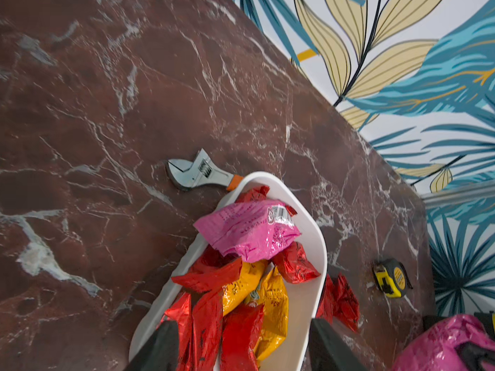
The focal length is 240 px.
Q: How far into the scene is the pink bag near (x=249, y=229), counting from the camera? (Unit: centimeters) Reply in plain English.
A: Seen from the camera, the pink bag near (x=249, y=229) lies at a depth of 19.8 centimeters.
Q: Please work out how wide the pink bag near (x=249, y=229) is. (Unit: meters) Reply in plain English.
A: The pink bag near (x=249, y=229) measures 0.053 meters across.
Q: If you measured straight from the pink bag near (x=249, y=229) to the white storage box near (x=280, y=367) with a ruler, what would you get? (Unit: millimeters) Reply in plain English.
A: The actual distance between the pink bag near (x=249, y=229) and the white storage box near (x=280, y=367) is close to 164 millimeters.
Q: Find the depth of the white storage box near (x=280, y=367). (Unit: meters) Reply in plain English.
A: The estimated depth of the white storage box near (x=280, y=367) from the camera is 0.258 meters.
